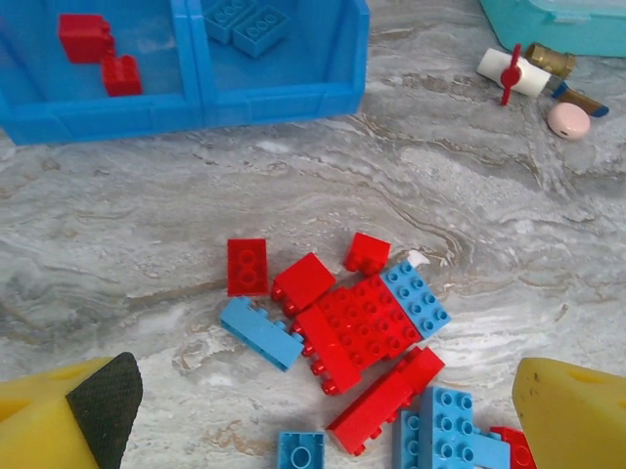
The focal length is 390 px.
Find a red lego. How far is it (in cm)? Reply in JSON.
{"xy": [248, 276], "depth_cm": 30.2}
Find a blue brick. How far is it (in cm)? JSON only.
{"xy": [248, 322], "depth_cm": 27.8}
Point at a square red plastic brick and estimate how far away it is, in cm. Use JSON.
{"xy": [120, 73], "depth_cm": 36.5}
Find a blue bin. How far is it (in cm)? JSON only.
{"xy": [201, 82], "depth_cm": 31.7}
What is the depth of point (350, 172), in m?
0.391
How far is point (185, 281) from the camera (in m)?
0.314
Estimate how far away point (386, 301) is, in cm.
31.6
